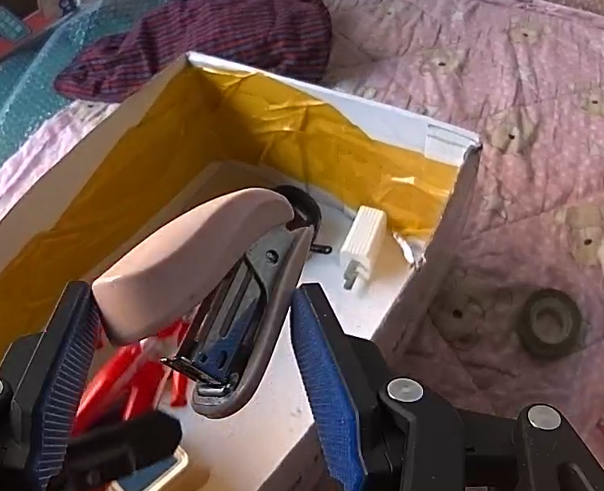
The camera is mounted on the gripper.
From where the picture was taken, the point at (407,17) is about 0.549 meters away.
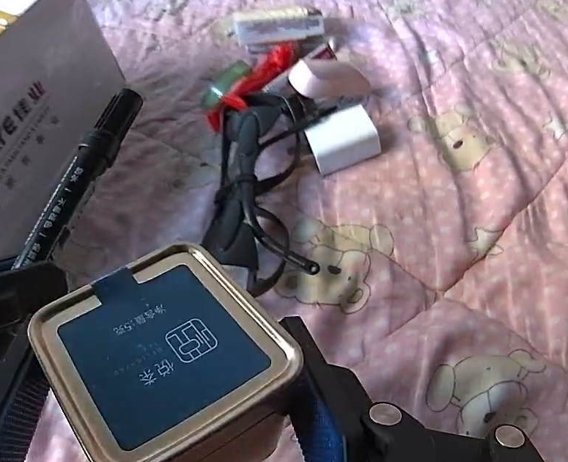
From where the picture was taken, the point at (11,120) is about 0.254 meters away.
